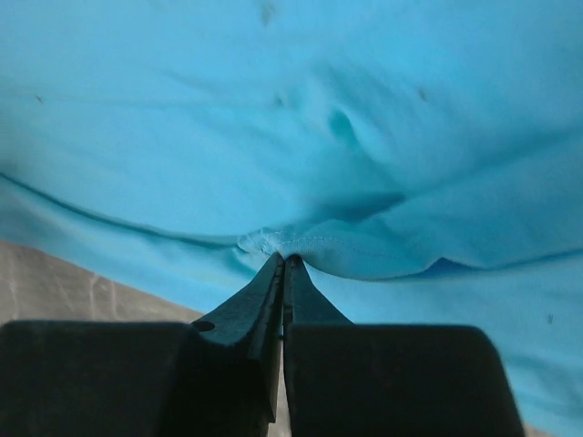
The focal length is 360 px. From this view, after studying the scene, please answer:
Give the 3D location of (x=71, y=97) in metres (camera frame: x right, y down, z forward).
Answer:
(-0.163, -0.085, 0.254)

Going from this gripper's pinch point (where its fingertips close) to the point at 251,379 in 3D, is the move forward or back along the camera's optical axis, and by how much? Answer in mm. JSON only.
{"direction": "back", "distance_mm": 93}

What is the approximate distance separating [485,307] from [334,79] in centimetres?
13.9

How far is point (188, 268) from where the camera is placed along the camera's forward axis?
27.4 centimetres

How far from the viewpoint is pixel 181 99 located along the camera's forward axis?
0.707 feet

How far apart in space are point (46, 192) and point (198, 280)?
0.168 m

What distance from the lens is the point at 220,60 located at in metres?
0.195

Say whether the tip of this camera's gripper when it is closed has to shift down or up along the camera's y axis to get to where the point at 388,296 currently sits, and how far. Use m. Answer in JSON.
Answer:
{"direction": "down", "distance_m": 0.027}

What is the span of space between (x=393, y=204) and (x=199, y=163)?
124 millimetres

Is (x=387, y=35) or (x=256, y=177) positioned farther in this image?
(x=256, y=177)

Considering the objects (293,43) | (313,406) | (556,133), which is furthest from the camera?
(293,43)

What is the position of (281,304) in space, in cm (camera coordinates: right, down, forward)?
(-0.5, 2.4, 10.0)

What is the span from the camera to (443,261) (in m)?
0.183

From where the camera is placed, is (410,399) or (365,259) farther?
(365,259)

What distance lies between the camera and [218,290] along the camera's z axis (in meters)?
0.268

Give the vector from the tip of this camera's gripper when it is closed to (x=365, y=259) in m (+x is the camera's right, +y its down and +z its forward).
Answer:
(0.038, 0.002, 0.026)

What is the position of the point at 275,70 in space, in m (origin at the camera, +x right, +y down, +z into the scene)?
(-0.012, -0.076, 0.184)

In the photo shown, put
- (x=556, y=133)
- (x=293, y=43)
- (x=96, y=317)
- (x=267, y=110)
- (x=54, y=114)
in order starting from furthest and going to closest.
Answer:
1. (x=96, y=317)
2. (x=54, y=114)
3. (x=267, y=110)
4. (x=293, y=43)
5. (x=556, y=133)

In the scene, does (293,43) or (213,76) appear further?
(213,76)

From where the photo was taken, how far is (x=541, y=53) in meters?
0.137

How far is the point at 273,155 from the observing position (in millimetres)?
205

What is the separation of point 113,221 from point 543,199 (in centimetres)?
29.4

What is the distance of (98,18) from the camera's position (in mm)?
217

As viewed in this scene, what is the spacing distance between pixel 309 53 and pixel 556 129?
0.113 m

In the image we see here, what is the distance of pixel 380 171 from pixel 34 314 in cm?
46.0

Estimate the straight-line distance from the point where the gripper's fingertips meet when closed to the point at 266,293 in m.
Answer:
0.052

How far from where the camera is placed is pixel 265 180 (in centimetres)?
21.5
